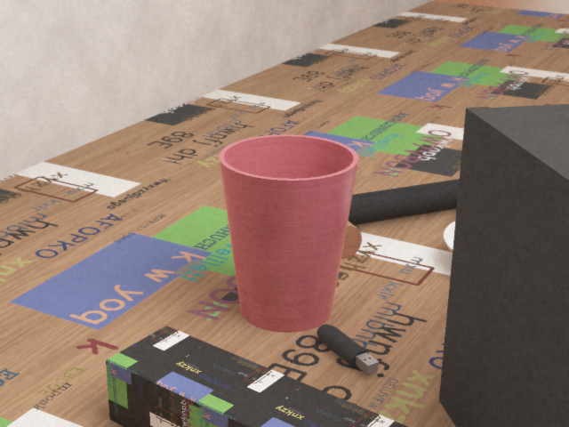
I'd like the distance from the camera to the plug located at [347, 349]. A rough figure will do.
It's 55 cm away.

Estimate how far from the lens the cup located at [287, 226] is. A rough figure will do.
Approximately 55 cm.

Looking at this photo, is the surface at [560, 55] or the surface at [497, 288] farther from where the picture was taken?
The surface at [560, 55] is further away.

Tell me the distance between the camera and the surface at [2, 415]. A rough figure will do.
Around 50 cm.

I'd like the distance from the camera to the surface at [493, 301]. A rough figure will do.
The depth is 44 cm.

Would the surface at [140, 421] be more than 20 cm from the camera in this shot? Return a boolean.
true

